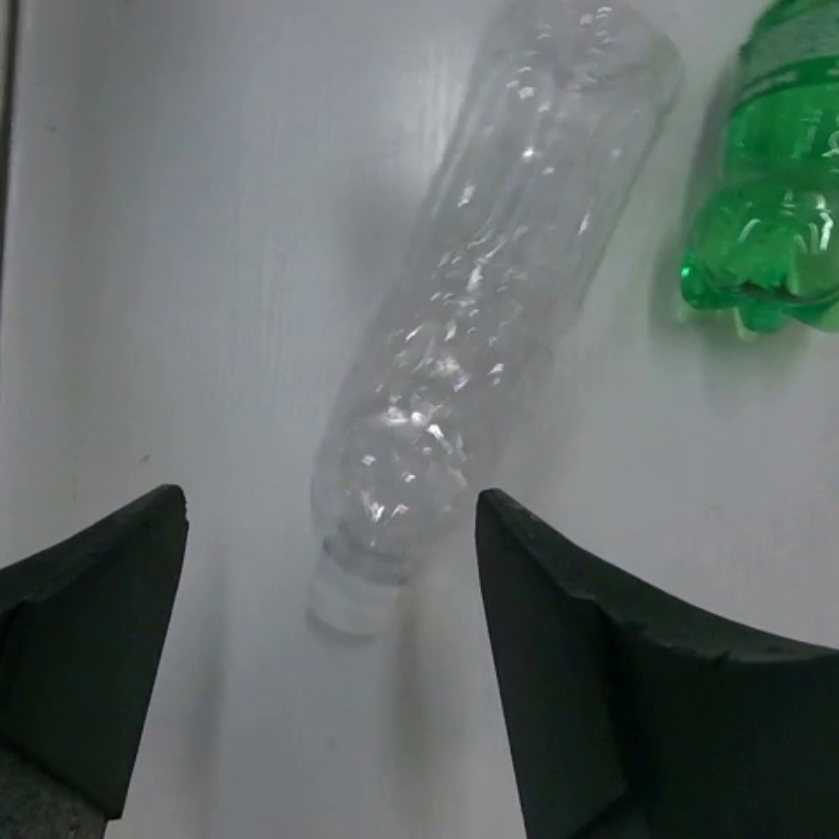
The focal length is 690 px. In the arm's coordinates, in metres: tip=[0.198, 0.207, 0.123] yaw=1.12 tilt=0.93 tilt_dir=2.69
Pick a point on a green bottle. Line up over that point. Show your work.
Green bottle: pixel (790, 240)
Spot straight below the gripper: (344, 482)
Offset right in the image ≈ 0.144 m
Offset up in the image ≈ 0.077 m
Image right, in the arm's axes = (cos(yaw), sin(yaw)) = (cos(1.12), sin(1.12)) = (0.436, 0.900)
Image up, in the arm's axes = (-sin(yaw), cos(yaw)) = (-0.900, 0.436)
Move = offset right × image right + offset up × image up = 0.144 × (0.436, 0.900) + 0.077 × (-0.900, 0.436) = (-0.007, 0.163) m
Target = tip + move = (0.198, 0.207) + (-0.007, 0.163) = (0.191, 0.370) m
Length of the move = √((-0.007)² + 0.163²) = 0.163 m
Lined up already (within 0.02 m)? 0.163 ≥ 0.02, so no
